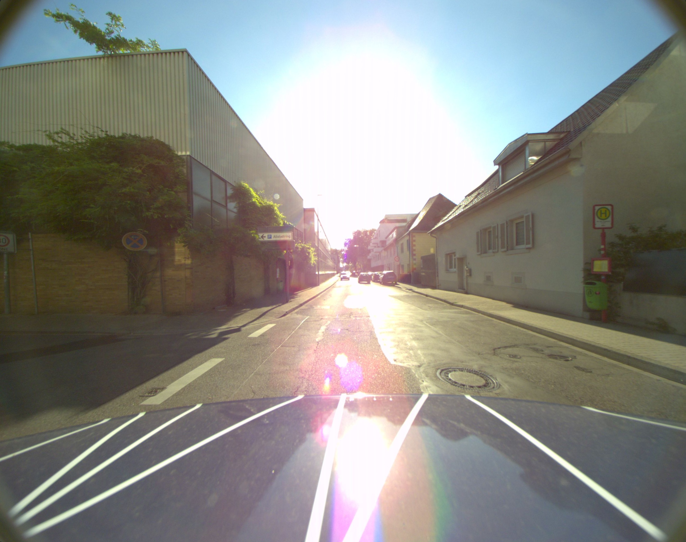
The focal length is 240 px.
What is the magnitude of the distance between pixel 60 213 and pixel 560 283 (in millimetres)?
14482

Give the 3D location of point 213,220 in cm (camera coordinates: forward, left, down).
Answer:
(947, 514, -210)

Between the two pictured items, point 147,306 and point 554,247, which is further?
point 147,306

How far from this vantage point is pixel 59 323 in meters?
7.72

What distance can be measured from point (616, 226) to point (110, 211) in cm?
1387

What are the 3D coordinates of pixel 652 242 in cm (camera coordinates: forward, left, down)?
(564, -721, -74)

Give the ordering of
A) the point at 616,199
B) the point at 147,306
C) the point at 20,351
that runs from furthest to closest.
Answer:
the point at 147,306 → the point at 616,199 → the point at 20,351

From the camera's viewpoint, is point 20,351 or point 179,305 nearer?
point 20,351

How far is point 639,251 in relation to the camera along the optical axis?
5.94 meters

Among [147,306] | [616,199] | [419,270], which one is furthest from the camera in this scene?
[419,270]

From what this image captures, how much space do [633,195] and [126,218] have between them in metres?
14.4

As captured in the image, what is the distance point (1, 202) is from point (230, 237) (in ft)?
24.1

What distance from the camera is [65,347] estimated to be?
5664mm

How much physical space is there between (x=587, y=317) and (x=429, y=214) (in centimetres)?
2620

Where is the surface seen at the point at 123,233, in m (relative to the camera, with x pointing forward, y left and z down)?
(7.88, 7.22, -1.31)

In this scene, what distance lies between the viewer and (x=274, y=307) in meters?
11.0

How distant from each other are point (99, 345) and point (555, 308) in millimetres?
12863

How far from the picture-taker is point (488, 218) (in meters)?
11.5

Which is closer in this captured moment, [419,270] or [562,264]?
[562,264]

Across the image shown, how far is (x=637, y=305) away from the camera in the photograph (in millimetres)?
5690

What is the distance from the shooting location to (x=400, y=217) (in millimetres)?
59251

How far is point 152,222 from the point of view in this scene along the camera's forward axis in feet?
23.4

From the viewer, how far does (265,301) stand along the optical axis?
1301 centimetres
